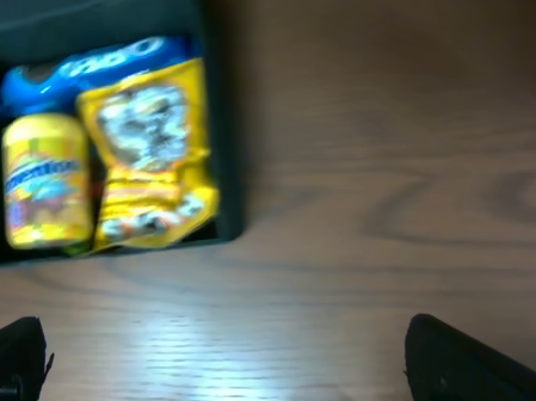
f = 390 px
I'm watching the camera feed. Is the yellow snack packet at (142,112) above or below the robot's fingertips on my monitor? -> above
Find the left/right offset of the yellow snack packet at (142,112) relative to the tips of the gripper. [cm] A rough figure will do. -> 6cm left
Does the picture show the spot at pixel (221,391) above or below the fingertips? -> below
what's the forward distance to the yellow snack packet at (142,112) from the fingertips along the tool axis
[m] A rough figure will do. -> 0.22m
